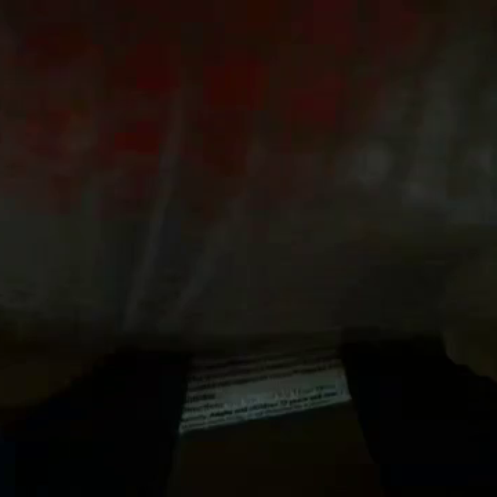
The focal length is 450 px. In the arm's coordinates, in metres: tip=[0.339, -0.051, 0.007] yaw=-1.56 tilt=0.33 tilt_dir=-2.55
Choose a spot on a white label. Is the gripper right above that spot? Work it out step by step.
White label: pixel (258, 390)
Going straight down, the gripper lands at: (269, 330)
Offset right in the picture ≈ -0.005 m
Offset up in the picture ≈ -0.007 m
Picture right, in the arm's axes = (cos(yaw), sin(yaw)) = (cos(-1.56), sin(-1.56)) = (0.011, -1.000)
Picture up, in the arm's axes = (-sin(yaw), cos(yaw)) = (1.000, 0.011)
Move = offset right × picture right + offset up × picture up = -0.005 × (0.011, -1.000) + (-0.007) × (1.000, 0.011) = (-0.007, 0.005) m
Target = tip + move = (0.339, -0.051) + (-0.007, 0.005) = (0.332, -0.046) m
Distance to move = √((-0.007)² + 0.005²) = 0.009 m
Lined up (within 0.02 m)? 0.009 < 0.02, so yes
